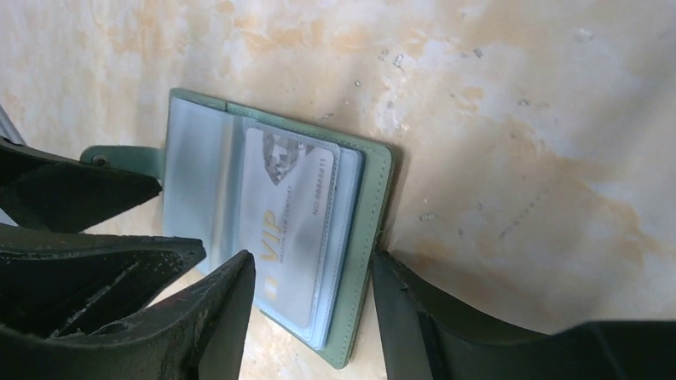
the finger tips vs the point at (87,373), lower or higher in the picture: higher
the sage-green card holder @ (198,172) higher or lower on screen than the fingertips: higher
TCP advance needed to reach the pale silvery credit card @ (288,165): 3.9 centimetres
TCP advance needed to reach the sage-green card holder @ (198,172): 7.2 centimetres
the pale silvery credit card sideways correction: 1.2 centimetres left
